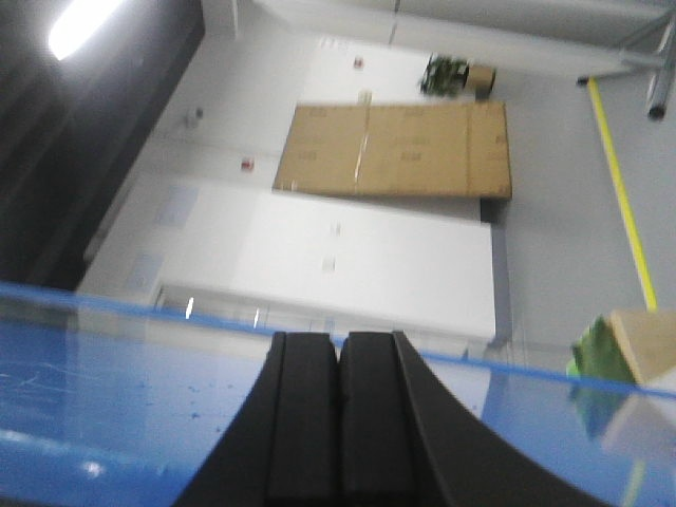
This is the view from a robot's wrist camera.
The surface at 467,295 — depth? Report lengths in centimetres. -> around 362 centimetres
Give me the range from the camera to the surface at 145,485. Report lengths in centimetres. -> around 28 centimetres
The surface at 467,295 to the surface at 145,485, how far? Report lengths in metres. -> around 3.50 metres
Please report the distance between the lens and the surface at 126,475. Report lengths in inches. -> around 11 inches
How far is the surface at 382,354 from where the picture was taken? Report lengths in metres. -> around 0.11 metres
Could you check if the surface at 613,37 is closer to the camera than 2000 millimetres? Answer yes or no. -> no
